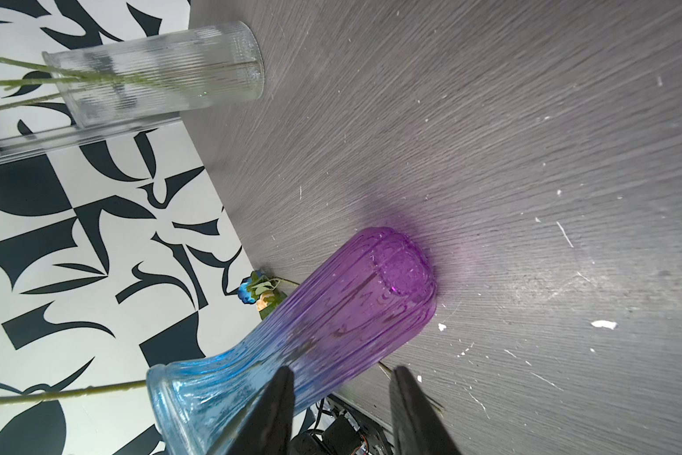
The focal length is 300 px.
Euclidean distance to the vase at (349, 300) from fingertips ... 0.149 meters
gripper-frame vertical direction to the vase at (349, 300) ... down
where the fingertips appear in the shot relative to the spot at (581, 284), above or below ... below
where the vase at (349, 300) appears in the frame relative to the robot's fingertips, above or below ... above
